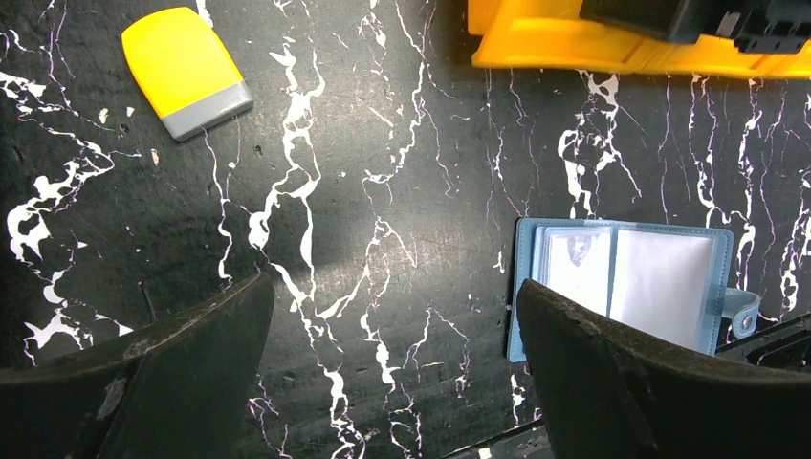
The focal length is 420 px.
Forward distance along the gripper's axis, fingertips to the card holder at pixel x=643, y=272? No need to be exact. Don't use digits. Four inches
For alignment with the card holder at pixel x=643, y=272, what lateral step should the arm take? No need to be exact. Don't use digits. Seven inches right
